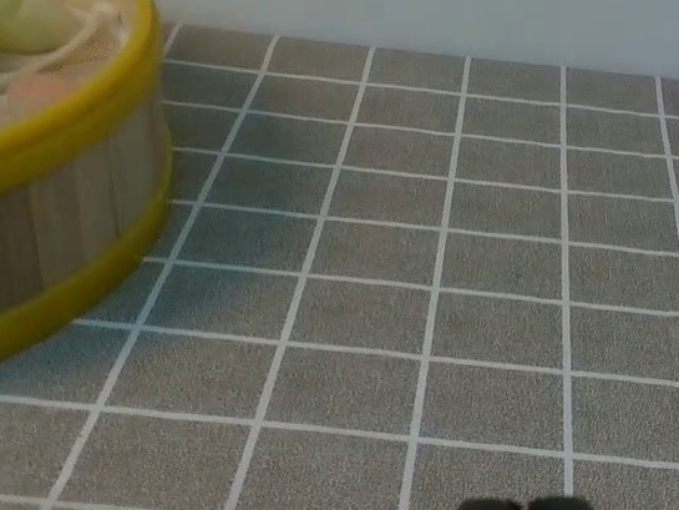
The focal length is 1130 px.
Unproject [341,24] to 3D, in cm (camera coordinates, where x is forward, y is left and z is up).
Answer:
(57.9, -0.2, 11.6)

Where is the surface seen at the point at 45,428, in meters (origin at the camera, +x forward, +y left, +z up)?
(0.345, 0.085, -0.051)

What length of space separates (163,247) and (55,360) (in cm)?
6.8

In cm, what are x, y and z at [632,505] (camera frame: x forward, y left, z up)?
(31.9, -8.5, -7.3)

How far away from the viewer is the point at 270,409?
351mm

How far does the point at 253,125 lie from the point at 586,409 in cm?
21.5

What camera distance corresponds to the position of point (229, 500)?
32.0 centimetres

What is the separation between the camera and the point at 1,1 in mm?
471

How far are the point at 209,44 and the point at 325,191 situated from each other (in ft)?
0.474

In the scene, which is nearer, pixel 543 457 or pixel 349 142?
pixel 543 457

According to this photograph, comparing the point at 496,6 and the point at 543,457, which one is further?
the point at 496,6

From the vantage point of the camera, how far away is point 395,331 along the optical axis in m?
0.385

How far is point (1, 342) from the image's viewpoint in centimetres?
36.7

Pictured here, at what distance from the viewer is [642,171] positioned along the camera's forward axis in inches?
18.93

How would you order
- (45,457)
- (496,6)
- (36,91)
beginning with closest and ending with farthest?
1. (45,457)
2. (36,91)
3. (496,6)

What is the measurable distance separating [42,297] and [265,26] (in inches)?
10.07

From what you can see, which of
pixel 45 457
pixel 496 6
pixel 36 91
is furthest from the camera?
pixel 496 6

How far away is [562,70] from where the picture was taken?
0.562 meters

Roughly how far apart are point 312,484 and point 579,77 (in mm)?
305

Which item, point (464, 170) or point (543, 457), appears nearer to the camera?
point (543, 457)

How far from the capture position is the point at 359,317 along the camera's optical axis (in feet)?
1.284

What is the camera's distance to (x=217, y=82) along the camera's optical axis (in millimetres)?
534

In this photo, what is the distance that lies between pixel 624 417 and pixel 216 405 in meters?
0.128
